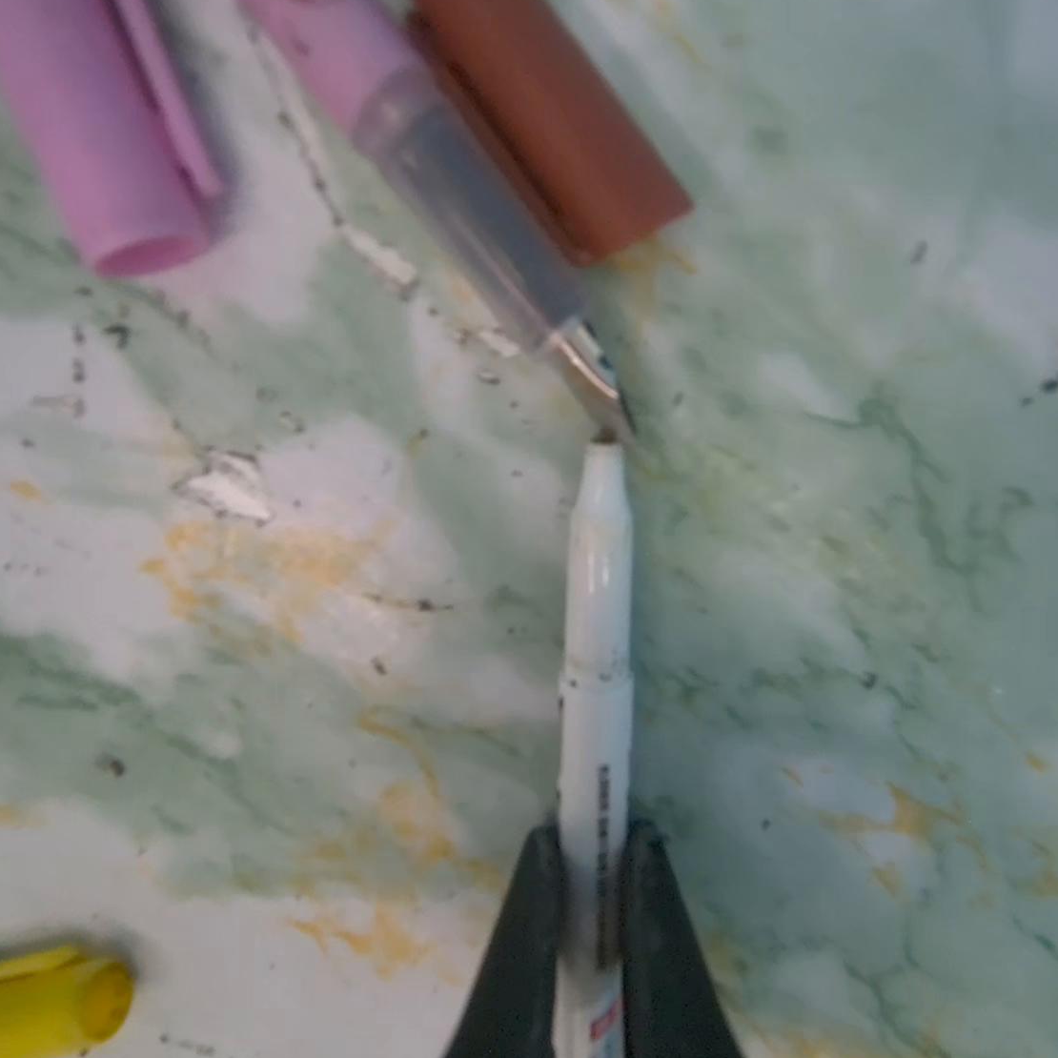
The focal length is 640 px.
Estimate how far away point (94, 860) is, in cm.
10.0
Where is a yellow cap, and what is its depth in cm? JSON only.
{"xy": [43, 1007], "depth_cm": 9.7}
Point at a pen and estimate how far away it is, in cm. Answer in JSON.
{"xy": [310, 2], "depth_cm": 6.5}
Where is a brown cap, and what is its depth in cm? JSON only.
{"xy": [563, 137], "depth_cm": 6.7}
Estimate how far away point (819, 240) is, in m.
0.078
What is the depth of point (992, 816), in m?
0.094
